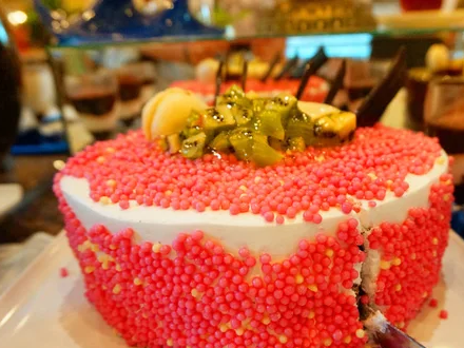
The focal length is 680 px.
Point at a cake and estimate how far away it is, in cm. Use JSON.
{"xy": [256, 230], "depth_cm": 32.5}
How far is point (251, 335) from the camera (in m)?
0.342
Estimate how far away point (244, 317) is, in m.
0.337
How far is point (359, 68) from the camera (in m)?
0.588
